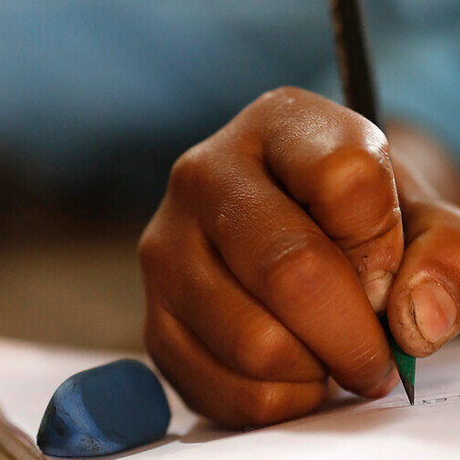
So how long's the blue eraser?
about 1.0 inches
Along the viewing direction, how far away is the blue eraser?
about 9.2 inches
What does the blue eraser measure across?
about 0.6 inches
